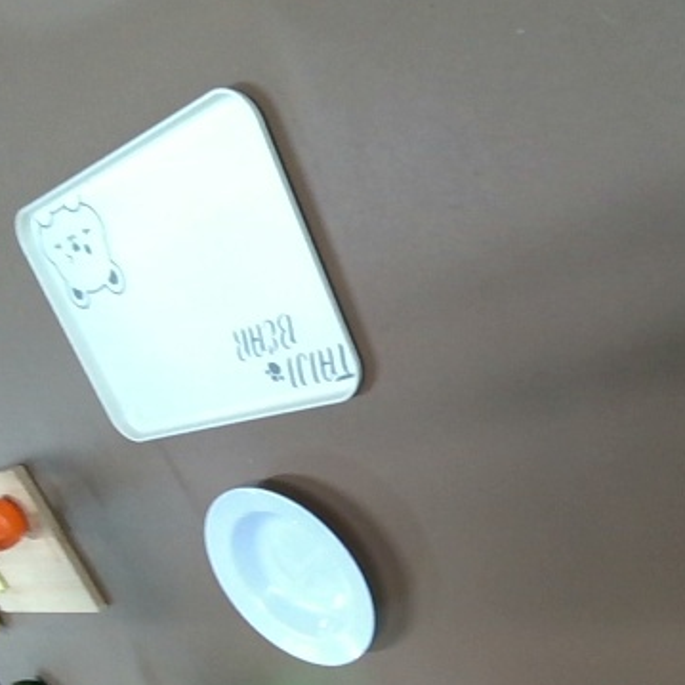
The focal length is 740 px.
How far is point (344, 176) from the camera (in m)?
0.557
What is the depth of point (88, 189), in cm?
69.7
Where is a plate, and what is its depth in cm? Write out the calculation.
Pixel: (285, 569)
Edges: (216, 502), (365, 651)
Apparent span = sqrt((365 - 216)**2 + (651 - 502)**2) = 211 px
Real span ~ 21.9 cm
Depth = focal length * real span / apparent span = 740 * 21.9 / 211 = 76.8 cm
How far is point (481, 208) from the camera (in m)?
0.513
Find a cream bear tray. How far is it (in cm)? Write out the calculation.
Pixel: (174, 262)
Edges: (127, 146), (238, 420)
Apparent span = sqrt((238 - 127)**2 + (420 - 146)**2) = 296 px
Real span ~ 26.6 cm
Depth = focal length * real span / apparent span = 740 * 26.6 / 296 = 66.5 cm
